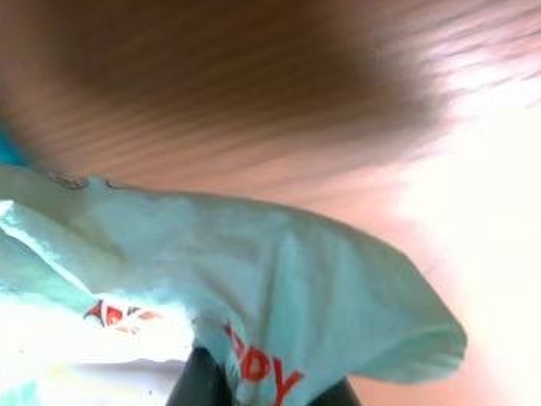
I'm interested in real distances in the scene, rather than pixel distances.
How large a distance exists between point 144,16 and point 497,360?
0.151 meters

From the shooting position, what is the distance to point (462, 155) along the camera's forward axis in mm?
122

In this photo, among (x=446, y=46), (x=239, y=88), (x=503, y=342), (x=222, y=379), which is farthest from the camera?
(x=503, y=342)

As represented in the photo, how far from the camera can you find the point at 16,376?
107 mm

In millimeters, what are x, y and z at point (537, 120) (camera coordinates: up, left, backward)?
(18, -59, -111)

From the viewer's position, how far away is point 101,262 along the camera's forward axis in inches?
3.29

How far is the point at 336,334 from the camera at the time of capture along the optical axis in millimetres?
77

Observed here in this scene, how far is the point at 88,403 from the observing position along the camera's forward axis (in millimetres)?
107

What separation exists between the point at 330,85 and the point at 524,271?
75 millimetres

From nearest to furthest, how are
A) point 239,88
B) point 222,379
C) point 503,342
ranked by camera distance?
1. point 222,379
2. point 239,88
3. point 503,342

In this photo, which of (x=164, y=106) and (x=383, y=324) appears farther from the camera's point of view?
(x=164, y=106)

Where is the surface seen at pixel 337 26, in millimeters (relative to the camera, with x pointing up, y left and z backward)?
(39, -15, -110)

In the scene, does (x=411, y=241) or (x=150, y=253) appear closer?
(x=150, y=253)

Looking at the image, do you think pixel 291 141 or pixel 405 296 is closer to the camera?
pixel 405 296

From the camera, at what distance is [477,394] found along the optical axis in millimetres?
182

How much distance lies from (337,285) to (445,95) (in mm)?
58

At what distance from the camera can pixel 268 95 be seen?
127 mm

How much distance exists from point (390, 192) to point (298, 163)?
0.026m

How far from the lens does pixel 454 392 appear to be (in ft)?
0.608

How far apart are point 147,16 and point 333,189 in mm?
68

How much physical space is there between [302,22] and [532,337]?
0.384 feet

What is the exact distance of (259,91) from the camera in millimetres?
127

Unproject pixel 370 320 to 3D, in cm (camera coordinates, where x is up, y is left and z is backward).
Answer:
(-1.9, -1.6, -8.0)
